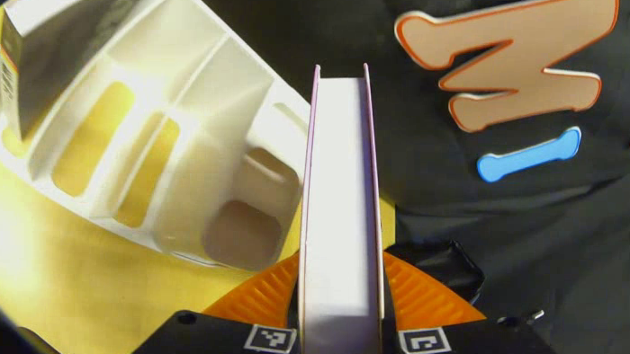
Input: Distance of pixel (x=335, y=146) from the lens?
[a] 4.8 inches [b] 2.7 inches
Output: a
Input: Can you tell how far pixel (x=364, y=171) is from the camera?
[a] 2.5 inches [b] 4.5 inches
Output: b
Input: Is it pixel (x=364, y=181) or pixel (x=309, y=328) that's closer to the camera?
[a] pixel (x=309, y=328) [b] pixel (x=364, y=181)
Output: a
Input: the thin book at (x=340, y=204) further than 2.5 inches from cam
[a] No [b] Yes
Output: b
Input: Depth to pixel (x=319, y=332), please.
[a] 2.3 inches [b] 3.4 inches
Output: b
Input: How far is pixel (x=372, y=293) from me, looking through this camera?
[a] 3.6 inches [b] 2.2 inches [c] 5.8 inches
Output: a
